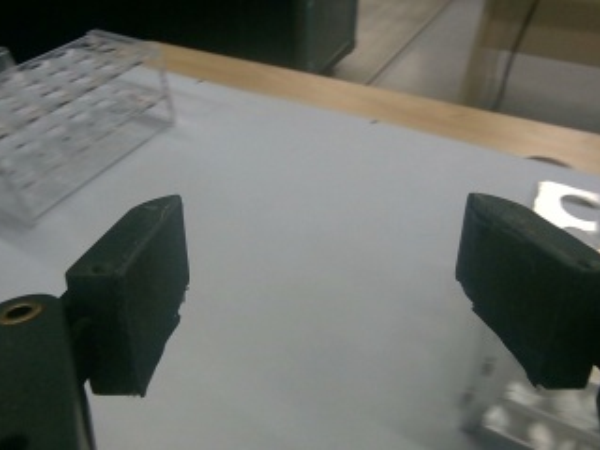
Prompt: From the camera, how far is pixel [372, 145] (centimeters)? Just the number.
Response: 34.7

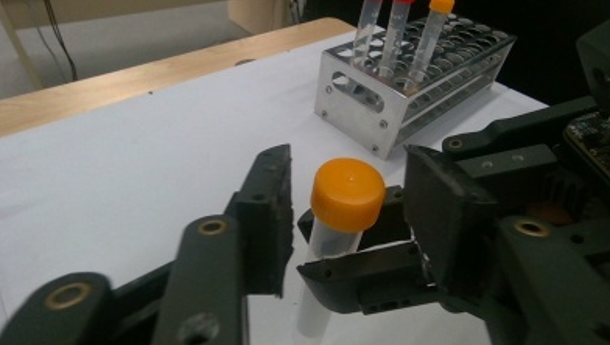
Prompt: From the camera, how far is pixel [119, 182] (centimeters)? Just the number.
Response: 28.2

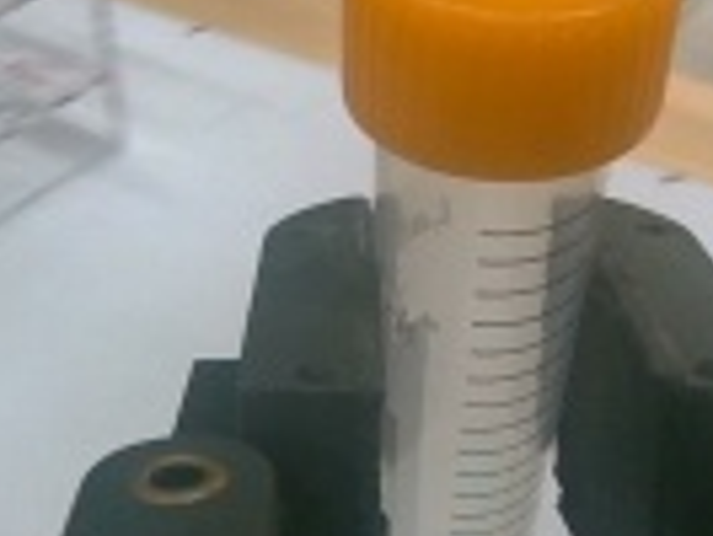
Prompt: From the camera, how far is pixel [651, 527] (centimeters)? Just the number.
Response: 7.8

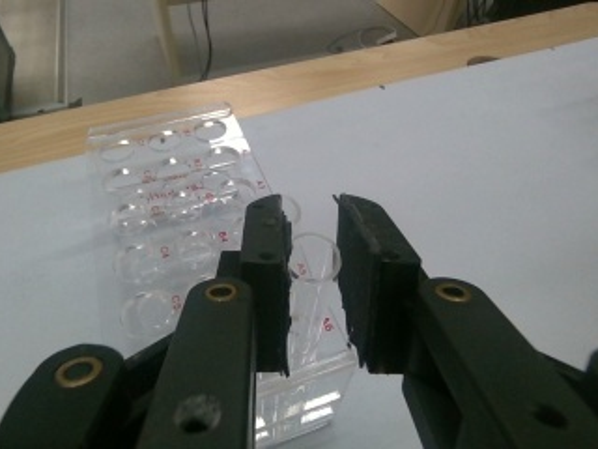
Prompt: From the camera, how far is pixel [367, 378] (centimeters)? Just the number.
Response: 20.1

